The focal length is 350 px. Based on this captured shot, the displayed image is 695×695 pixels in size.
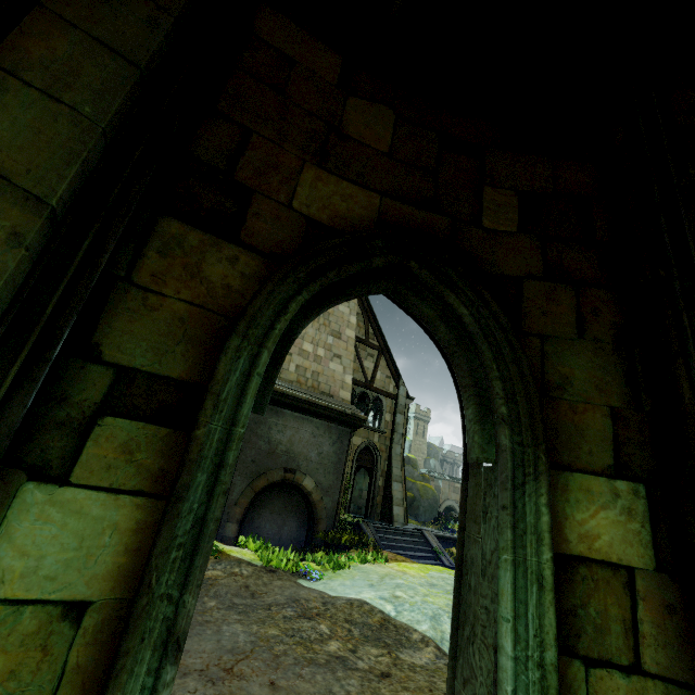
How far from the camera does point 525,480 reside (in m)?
1.83

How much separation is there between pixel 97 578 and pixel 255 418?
10.9m

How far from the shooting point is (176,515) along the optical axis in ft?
4.50

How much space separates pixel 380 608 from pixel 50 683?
7.68 meters

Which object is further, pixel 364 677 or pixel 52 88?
pixel 364 677

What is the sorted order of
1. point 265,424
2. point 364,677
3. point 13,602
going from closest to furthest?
point 13,602 < point 364,677 < point 265,424

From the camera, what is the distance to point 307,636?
5805 mm

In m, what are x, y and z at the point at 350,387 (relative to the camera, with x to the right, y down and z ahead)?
(0.12, 1.72, 15.04)

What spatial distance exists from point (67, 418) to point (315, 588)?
890cm

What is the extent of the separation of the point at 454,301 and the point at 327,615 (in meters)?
7.25

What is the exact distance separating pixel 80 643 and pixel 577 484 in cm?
225

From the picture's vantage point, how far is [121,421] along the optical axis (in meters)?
1.42

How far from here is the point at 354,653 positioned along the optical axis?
5.55m

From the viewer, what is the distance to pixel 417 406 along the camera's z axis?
6062 cm

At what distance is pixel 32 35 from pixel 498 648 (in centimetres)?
308

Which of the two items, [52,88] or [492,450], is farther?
[492,450]

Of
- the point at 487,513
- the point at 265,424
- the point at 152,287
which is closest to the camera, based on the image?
the point at 152,287

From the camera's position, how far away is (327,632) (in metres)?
6.11

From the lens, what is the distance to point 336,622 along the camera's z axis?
654 centimetres

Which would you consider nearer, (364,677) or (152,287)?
(152,287)

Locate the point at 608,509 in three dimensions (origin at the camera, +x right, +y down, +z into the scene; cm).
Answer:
(134, 83, 179)

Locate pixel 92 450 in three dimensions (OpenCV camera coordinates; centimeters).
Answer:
(-99, 40, 136)

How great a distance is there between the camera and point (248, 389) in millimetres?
1680
